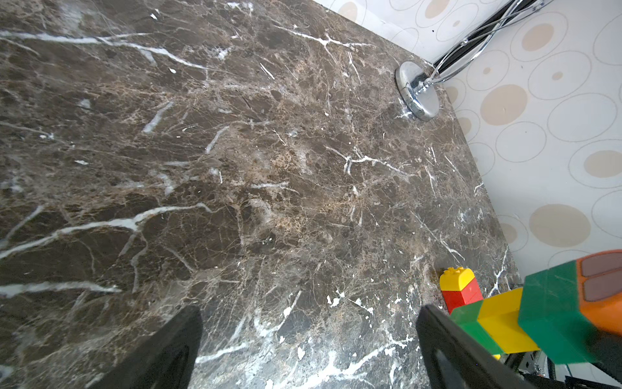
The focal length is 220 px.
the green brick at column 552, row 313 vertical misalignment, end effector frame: down 4.9 cm
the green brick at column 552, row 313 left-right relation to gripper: right
